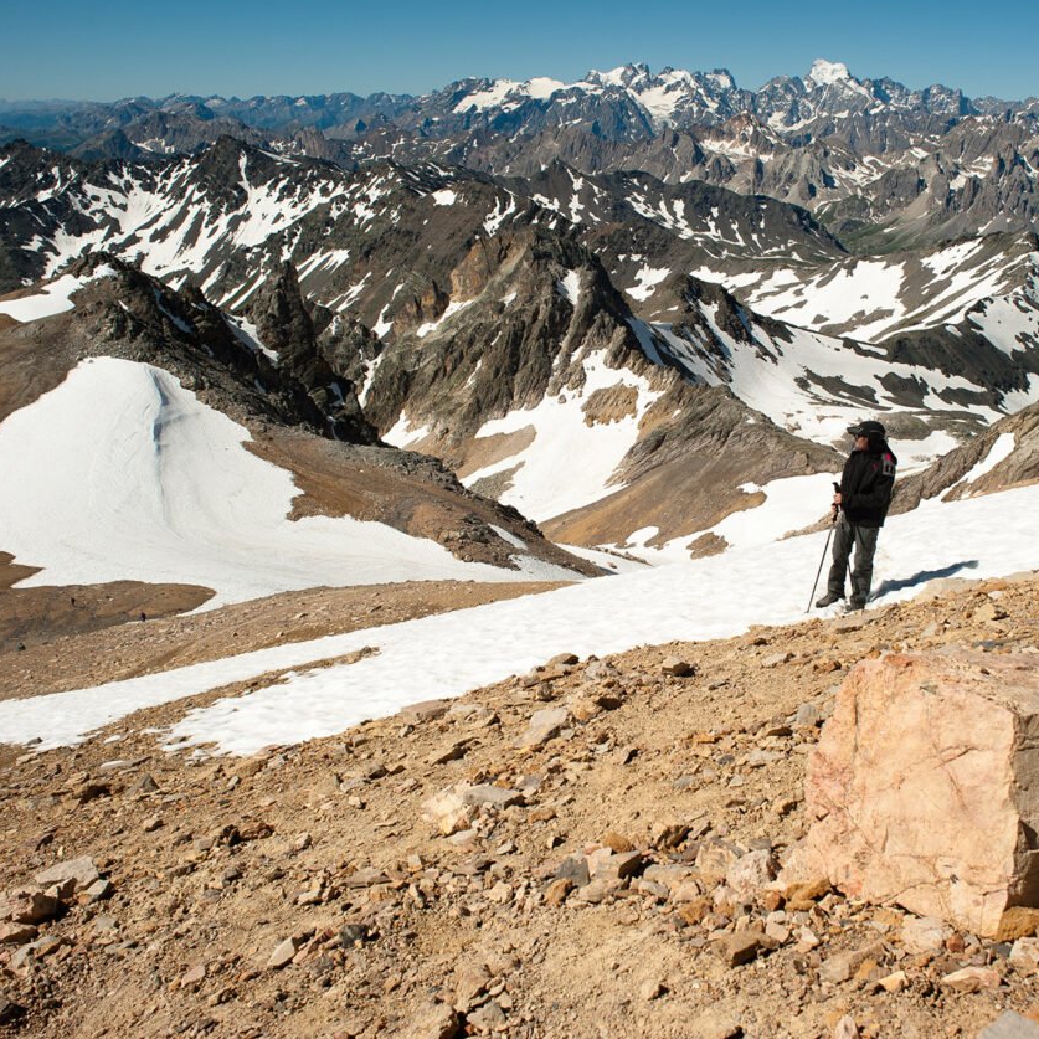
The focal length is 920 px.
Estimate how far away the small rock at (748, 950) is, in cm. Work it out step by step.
Opposite edges: (721, 957), (765, 933)
Physical size ~ 30.4 cm
Size in pixels = sqrt((765 - 721)**2 + (957 - 933)**2) = 50 px
Depth = focal length * physical size / size in pixels = 920 * 30.4 / 50 = 559.4 cm
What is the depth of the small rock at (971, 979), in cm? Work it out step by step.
Opposite edges: (941, 979), (1001, 979)
Physical size ~ 32.0 cm
Size in pixels = 1001 - 941 = 60 px
Depth = focal length * physical size / size in pixels = 920 * 32.0 / 60 = 490.7 cm
